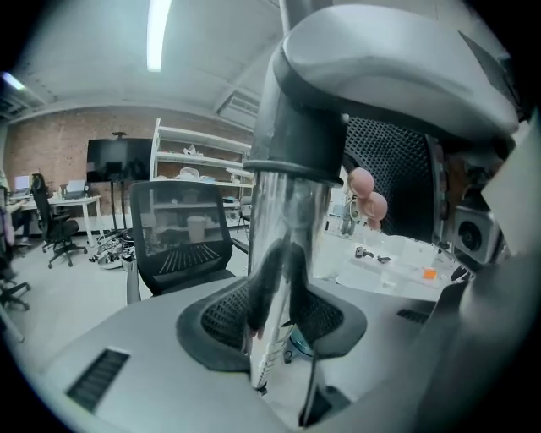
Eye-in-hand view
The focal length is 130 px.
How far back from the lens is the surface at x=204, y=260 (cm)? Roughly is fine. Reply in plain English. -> The surface at x=204, y=260 appears at a camera distance of 66 centimeters.
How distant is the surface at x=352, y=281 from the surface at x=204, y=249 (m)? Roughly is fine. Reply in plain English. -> Measured point to point, the surface at x=204, y=249 and the surface at x=352, y=281 are 1.45 meters apart.
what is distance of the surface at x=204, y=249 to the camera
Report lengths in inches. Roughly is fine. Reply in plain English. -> Looking through the camera, the surface at x=204, y=249 is about 26 inches away.
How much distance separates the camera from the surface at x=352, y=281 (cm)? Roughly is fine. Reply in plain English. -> The surface at x=352, y=281 sits 116 centimeters from the camera.
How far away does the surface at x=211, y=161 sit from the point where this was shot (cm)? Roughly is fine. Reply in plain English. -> From the lens, the surface at x=211, y=161 is about 245 centimeters away.
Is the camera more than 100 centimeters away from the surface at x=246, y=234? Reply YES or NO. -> YES
